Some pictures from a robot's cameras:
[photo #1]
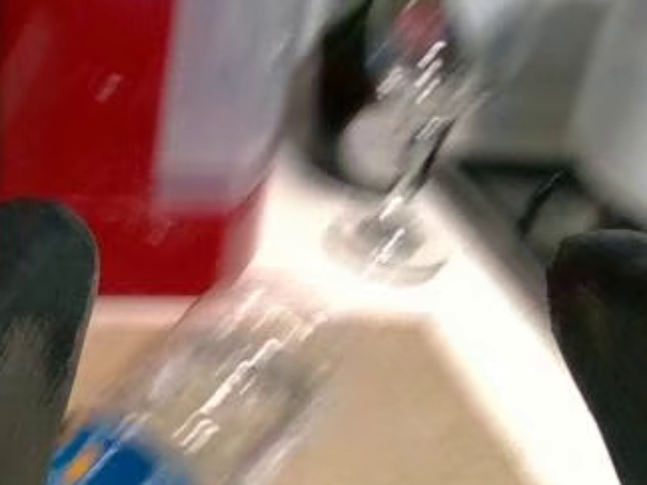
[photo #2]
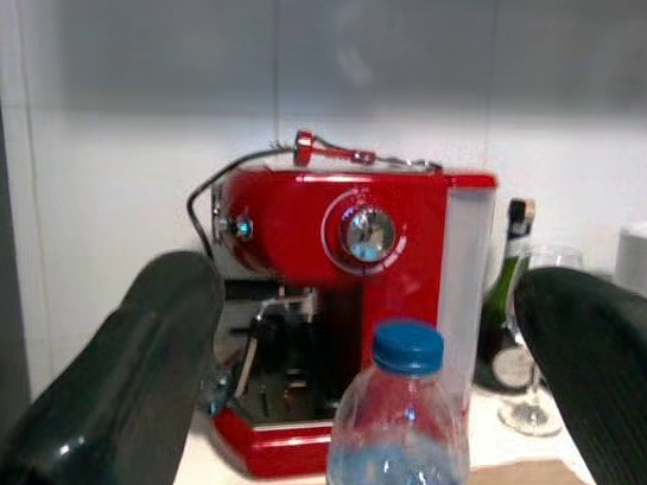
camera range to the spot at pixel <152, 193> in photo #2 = 57.1 cm
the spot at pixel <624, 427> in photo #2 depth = 6.8 cm
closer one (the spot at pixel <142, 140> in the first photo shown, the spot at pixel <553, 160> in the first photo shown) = the spot at pixel <142, 140> in the first photo shown
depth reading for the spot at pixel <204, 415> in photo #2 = 51.3 cm
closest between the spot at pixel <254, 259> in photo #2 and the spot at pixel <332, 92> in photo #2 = the spot at pixel <254, 259> in photo #2
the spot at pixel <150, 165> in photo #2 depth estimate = 56.5 cm
